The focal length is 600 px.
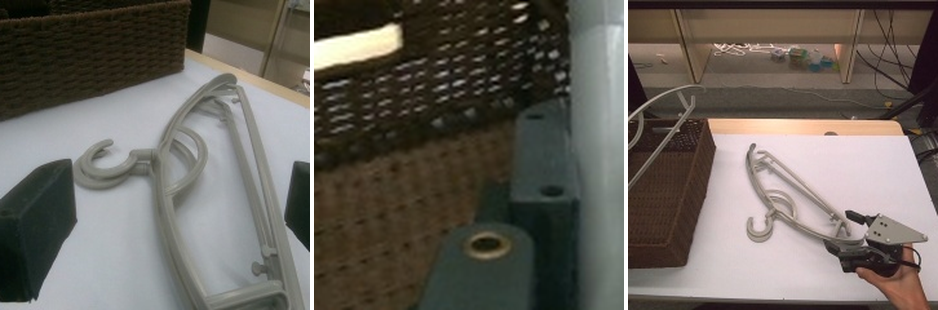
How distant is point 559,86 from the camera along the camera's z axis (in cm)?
37.3

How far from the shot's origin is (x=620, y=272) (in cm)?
8.6

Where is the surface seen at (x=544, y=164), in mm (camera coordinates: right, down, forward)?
(11, 1, 88)

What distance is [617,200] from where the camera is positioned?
8.9 centimetres

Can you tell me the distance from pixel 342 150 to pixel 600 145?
31.5 cm

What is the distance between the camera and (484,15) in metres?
0.364

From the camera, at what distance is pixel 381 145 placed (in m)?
0.398

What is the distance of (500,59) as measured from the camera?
39.6 centimetres

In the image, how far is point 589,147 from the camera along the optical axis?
3.66 inches

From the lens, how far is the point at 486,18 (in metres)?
0.367

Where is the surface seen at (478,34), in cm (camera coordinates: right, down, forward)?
(0.7, -7.6, 37.5)

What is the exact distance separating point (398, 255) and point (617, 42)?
0.274 metres

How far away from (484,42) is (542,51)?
38 millimetres

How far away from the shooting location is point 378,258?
0.352m

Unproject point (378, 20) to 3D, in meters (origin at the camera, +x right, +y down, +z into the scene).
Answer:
(-0.049, -0.075, 0.337)
